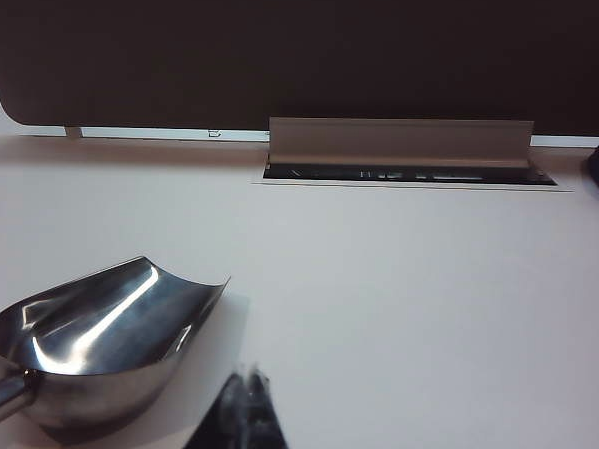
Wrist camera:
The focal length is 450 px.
the steel scoop located at column 86, row 351 along-axis distance ahead of gripper = 13.4 cm
